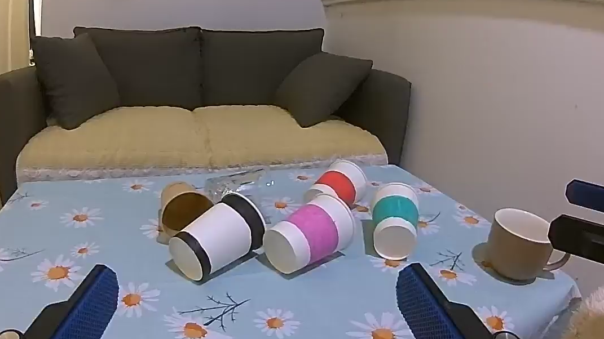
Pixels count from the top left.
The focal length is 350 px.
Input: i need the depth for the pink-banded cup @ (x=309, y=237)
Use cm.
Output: 36.0 cm.
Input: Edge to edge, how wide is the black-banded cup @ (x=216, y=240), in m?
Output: About 0.062 m.
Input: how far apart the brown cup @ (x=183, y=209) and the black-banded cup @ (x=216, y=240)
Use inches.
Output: The distance is about 3.7 in.
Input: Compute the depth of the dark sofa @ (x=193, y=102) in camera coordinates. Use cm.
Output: 139.4 cm, roughly.
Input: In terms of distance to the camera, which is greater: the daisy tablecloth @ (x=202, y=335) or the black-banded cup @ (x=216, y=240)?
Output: Farther: the black-banded cup
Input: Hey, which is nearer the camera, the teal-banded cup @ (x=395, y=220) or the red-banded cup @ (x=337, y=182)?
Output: The teal-banded cup is closer to the camera.
